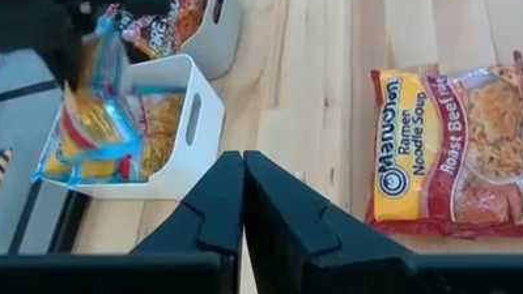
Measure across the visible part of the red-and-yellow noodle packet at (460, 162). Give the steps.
Physical size ≈ 12.3 cm
Endpoints: (460, 75), (460, 237)
Size in the image = 237 - 75 = 162 px
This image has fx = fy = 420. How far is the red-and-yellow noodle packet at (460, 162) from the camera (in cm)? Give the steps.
Distance from the camera = focal length * physical size / size in the image = 420 * 12.3 / 162 = 31.9 cm
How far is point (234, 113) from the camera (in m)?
0.488
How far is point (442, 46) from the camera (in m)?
0.393
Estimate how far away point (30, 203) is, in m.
1.969
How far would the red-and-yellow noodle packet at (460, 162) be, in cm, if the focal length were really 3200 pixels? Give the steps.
Distance from the camera = focal length * physical size / size in the image = 3200 * 12.3 / 162 = 243.0 cm
